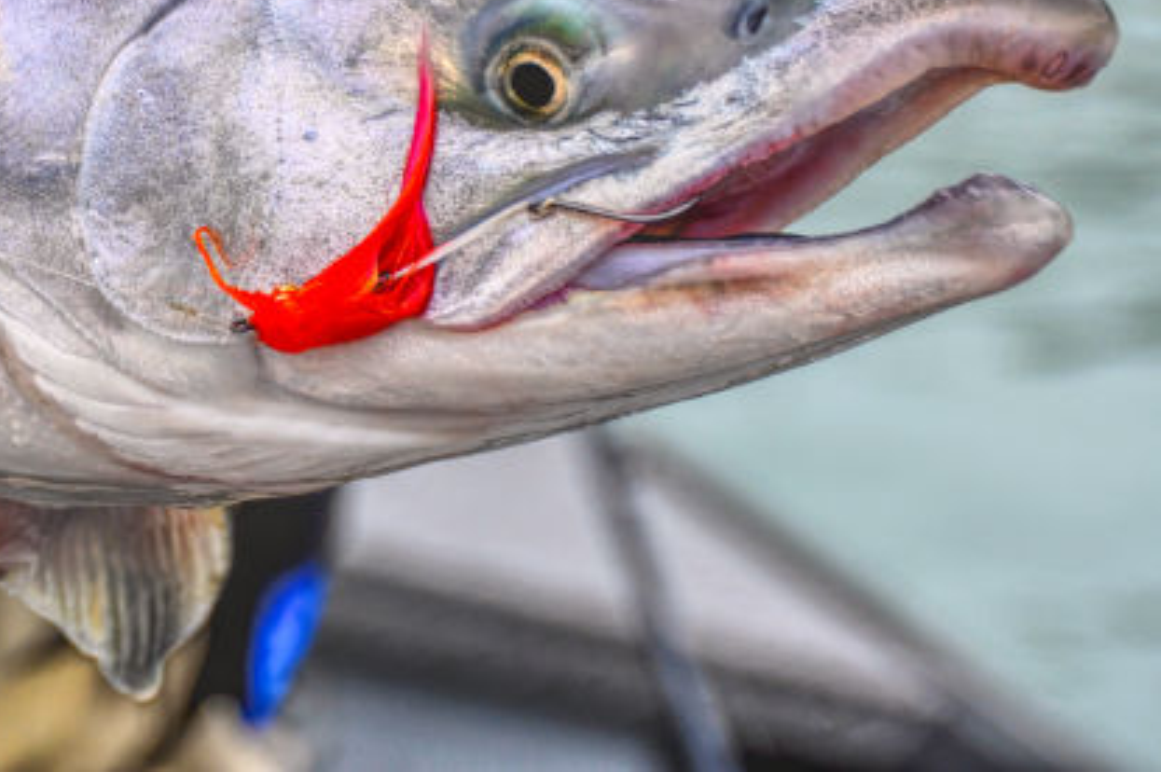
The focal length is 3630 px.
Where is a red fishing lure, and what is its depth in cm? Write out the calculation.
Location: (359, 269)
Opposite edges: (275, 348), (435, 90)
Size in the image = √((435 - 275)² + (348 - 90)²) = 304 px
Real size ≈ 3.8 cm
Distance = focal length · real size / size in the image = 3630 · 3.8 / 304 = 45.4 cm
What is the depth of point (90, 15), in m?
0.469
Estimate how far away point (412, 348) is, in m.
0.459
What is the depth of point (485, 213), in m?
0.454
